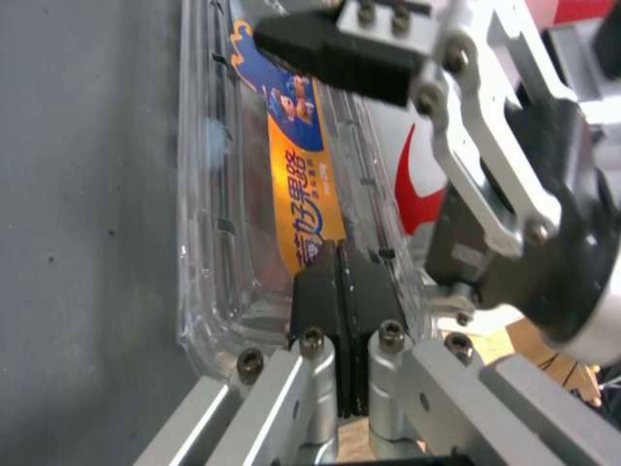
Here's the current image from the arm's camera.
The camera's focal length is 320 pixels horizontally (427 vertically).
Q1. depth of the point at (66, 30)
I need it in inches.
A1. 4.8

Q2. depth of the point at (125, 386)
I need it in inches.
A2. 3.8

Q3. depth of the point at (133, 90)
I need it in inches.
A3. 5.3

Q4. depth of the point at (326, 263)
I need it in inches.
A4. 4.8

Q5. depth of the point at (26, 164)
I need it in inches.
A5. 3.8

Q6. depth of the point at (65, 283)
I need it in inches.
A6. 3.7

